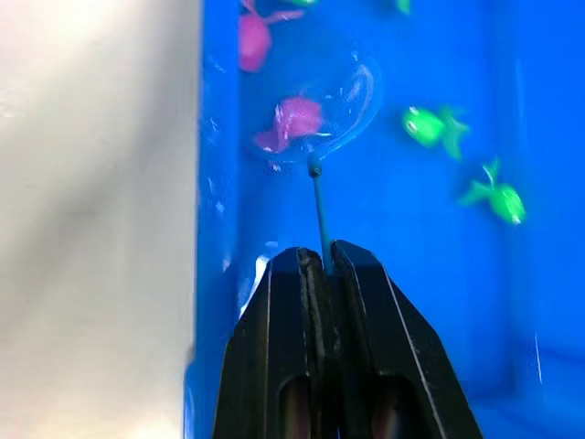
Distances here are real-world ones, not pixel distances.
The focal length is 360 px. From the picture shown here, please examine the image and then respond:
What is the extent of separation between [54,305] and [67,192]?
0.048m

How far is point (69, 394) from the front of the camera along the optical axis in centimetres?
14.6

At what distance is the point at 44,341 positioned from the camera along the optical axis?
14.5cm

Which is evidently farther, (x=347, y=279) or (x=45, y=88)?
(x=45, y=88)

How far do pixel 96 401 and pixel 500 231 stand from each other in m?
0.207

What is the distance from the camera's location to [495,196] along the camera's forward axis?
183 mm

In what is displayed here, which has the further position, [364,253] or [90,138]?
[90,138]

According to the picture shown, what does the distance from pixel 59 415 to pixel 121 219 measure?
0.084 meters

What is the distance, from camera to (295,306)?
0.213 feet

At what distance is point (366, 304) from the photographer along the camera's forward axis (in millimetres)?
65

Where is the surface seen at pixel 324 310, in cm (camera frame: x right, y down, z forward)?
(0.6, 1.8, 6.7)

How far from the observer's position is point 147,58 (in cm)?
16.7

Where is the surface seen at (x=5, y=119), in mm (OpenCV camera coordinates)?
(-121, -41, 148)

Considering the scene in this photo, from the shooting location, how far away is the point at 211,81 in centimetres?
11.4

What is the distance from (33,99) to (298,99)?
0.115m

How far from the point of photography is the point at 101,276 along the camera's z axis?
0.502 feet
